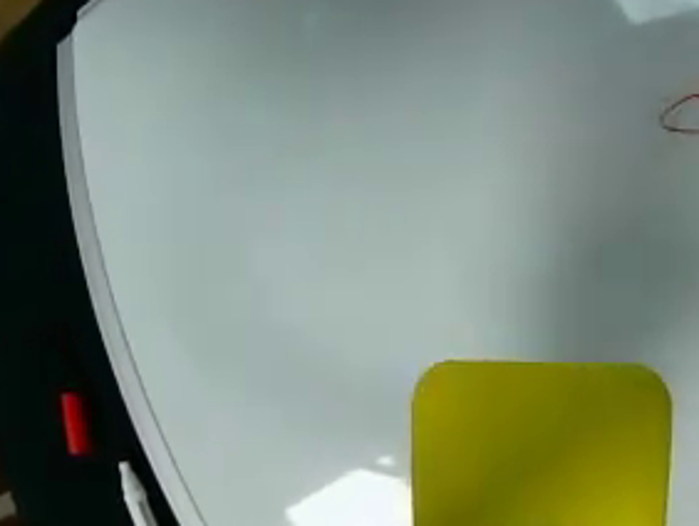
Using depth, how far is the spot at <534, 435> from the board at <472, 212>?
0.185 m

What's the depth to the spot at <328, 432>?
0.255 m

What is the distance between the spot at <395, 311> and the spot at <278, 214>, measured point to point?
0.083 m

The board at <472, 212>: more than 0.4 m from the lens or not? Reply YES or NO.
NO

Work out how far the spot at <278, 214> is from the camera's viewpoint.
0.280 m

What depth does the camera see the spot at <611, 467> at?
0.073 m

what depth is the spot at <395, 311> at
0.255 m

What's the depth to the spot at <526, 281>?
0.240 m

